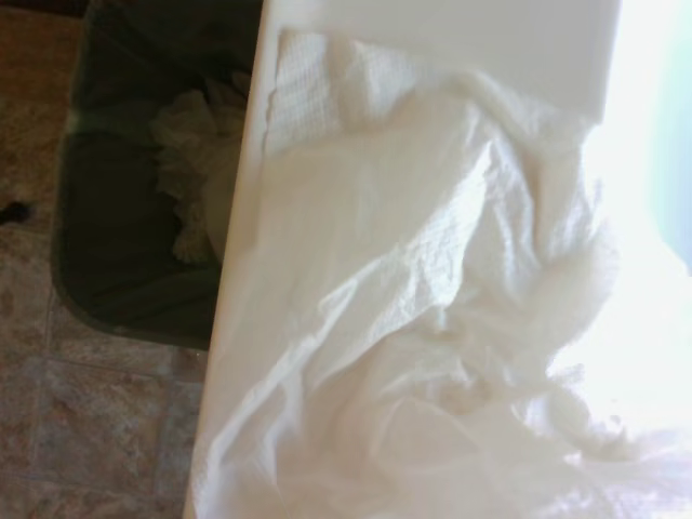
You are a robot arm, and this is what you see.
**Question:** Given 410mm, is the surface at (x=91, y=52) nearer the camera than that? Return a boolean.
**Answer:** False

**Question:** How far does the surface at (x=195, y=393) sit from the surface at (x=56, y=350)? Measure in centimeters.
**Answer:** 23.0

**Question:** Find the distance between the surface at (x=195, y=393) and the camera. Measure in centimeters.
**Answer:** 104.4

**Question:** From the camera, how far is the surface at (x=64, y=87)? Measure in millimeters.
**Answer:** 1024

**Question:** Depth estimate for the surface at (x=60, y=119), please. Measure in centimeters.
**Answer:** 102.6

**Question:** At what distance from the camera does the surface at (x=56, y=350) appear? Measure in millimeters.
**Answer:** 1043

